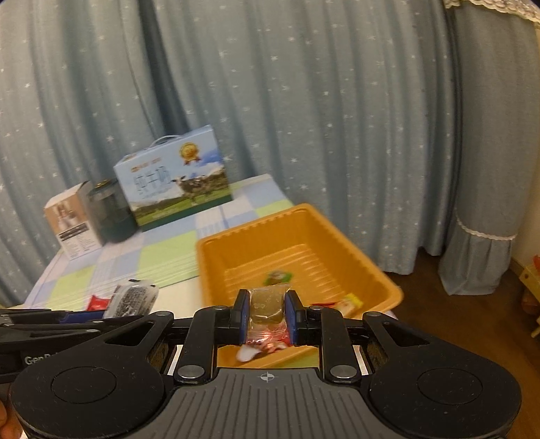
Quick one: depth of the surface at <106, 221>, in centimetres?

It's roughly 62.2 cm from the lens.

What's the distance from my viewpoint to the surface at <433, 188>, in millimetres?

The camera is 1139 mm from the surface at <433, 188>.

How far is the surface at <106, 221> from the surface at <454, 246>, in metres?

About 1.443 m, straight-line.

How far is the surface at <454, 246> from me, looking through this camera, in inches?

Depth: 41.6 in.

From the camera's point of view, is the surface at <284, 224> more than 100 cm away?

no

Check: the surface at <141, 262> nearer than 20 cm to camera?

no

